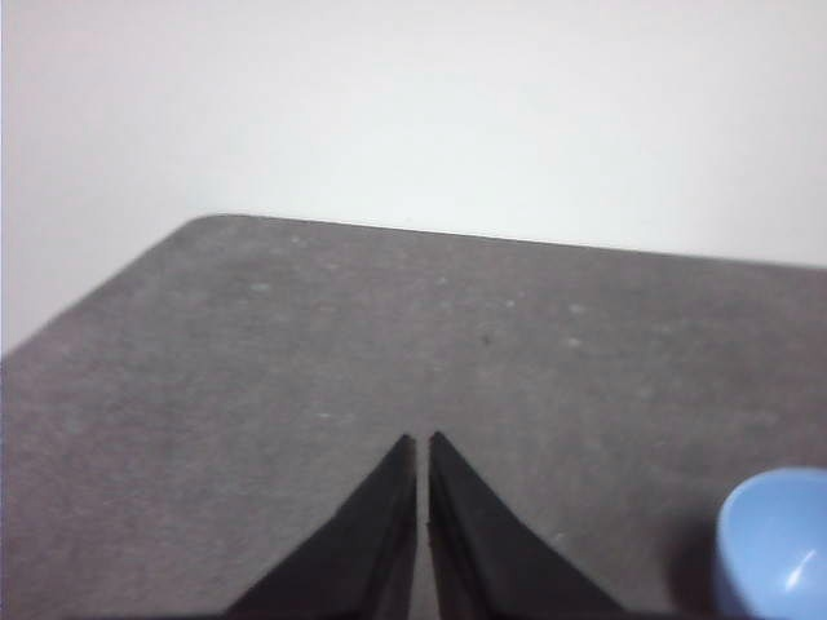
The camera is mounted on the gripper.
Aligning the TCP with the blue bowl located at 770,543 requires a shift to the right.
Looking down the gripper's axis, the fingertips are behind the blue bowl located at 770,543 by 0.117m.
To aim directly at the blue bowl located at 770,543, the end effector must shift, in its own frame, down.
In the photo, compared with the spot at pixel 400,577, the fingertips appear higher.
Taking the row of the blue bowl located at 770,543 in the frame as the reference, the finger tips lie above it.
